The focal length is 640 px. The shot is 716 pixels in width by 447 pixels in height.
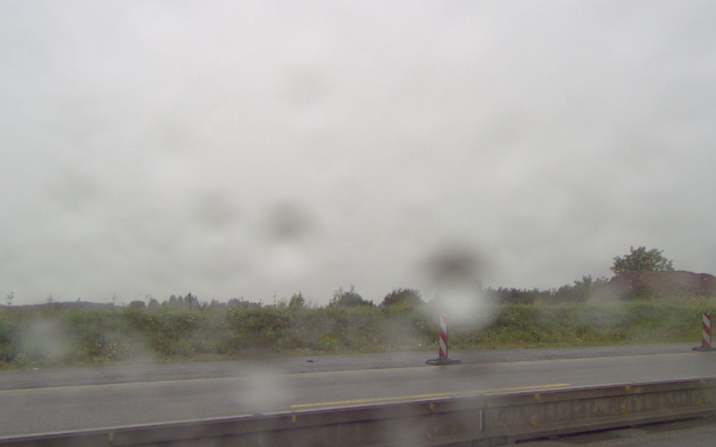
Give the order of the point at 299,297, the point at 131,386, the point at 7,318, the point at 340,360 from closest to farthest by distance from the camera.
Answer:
1. the point at 131,386
2. the point at 340,360
3. the point at 7,318
4. the point at 299,297

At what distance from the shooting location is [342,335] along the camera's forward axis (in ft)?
75.9

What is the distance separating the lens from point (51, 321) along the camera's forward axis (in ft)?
61.6

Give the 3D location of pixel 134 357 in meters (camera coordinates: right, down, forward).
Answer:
(-6.02, 3.45, 16.70)

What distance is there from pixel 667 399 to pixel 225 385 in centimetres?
636

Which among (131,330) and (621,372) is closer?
(621,372)

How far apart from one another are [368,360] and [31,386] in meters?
7.77

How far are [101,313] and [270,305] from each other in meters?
6.13

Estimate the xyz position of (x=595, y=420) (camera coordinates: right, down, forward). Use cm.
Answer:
(269, 216, 738)

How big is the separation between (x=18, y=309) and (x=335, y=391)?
538 inches

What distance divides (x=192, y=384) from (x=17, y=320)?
1087 cm

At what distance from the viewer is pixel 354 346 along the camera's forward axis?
723 inches

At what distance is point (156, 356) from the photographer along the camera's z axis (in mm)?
17656

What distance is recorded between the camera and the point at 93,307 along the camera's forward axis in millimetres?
20429

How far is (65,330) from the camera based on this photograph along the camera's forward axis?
1864 cm

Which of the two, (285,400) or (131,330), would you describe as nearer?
(285,400)

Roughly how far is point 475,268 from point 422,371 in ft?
9.04

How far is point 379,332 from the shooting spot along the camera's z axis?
79.7 feet

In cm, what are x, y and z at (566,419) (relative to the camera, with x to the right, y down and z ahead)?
(232, 210, 720)

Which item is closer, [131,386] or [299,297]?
[131,386]

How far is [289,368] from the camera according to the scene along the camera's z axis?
1339 cm

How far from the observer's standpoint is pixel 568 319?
101 ft

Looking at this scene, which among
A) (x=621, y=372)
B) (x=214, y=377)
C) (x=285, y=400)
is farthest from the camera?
(x=214, y=377)
